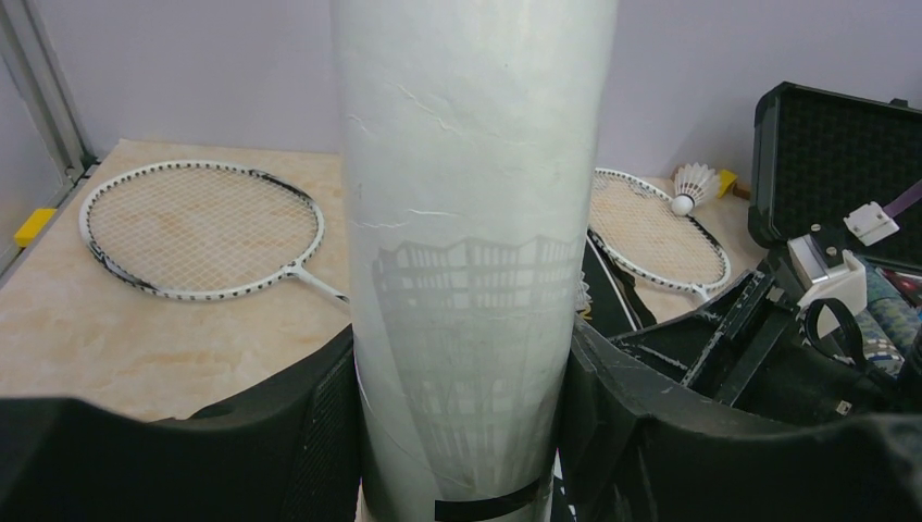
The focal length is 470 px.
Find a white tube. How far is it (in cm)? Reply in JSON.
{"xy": [472, 75], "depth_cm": 7.5}
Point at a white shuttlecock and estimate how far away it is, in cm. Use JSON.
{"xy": [696, 176], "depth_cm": 64.9}
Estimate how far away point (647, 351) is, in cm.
32.1
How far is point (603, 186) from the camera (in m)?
0.680
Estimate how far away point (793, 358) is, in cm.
26.4
